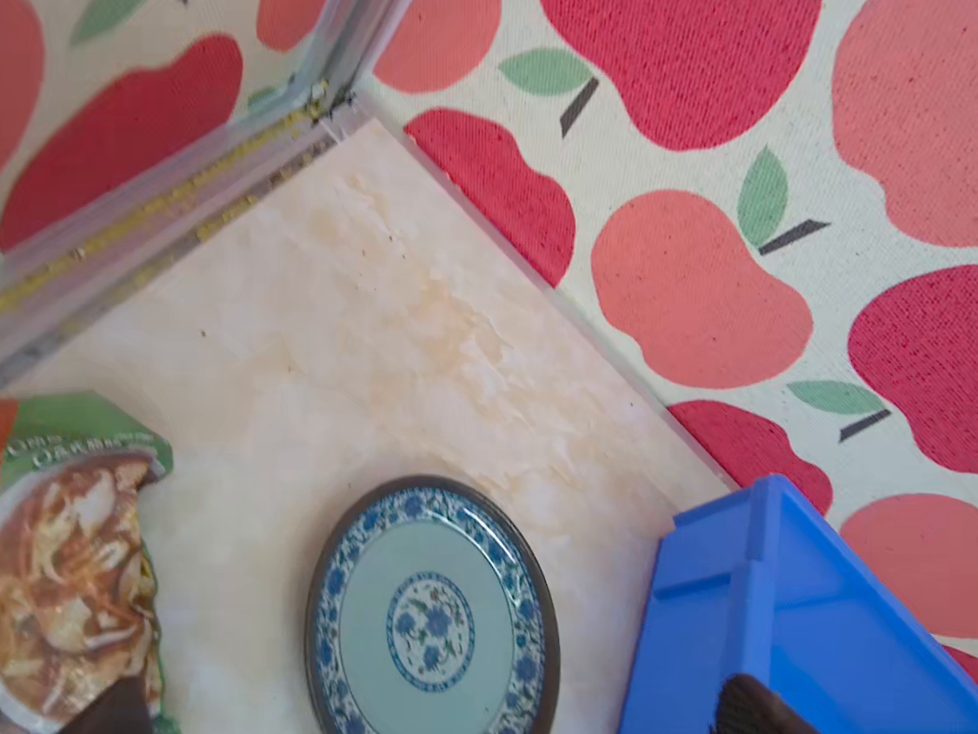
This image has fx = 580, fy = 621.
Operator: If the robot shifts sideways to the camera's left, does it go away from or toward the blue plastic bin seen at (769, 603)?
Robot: away from
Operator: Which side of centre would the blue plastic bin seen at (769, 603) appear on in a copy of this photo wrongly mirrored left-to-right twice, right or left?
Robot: right
